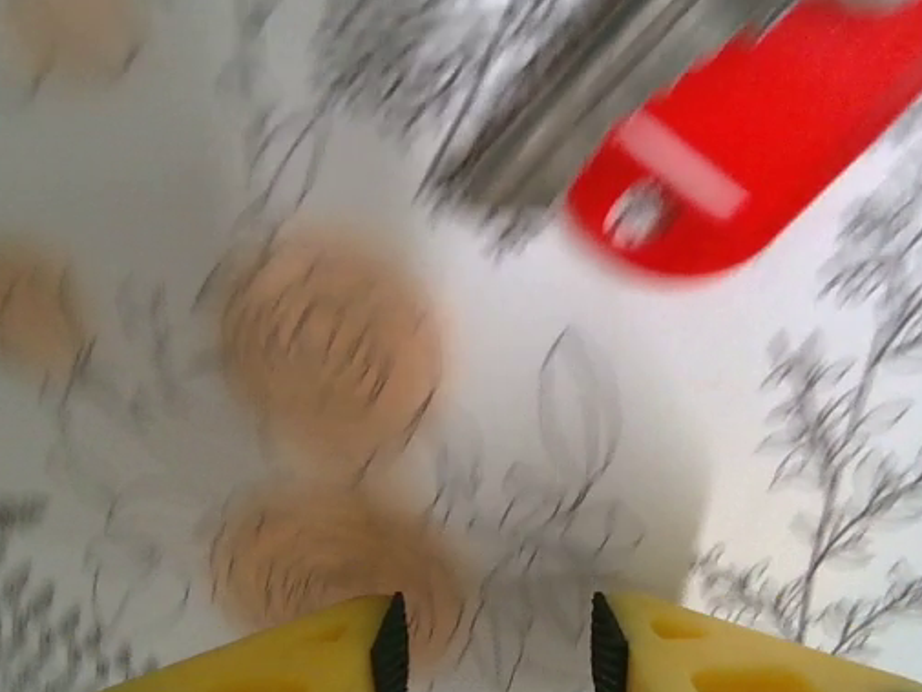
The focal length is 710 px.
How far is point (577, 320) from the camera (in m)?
0.078
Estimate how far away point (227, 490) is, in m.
0.098
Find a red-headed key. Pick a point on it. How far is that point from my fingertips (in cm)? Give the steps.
Where the fingertips would meet: at (503, 626), depth ≈ 9.4 cm
Red-headed key: at (729, 154), depth ≈ 6.7 cm
Ahead = object depth - fingertip depth = 6.7 - 9.4 = -2.7 cm
Right of the fingertips ≈ 2.1 cm
Down from the fingertips ≈ -5.4 cm
Total distance = √(ahead² + right² + down²) = √((-2.7)² + 2.1² + (-5.4)²) = 6.4 cm
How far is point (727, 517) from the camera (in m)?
0.089
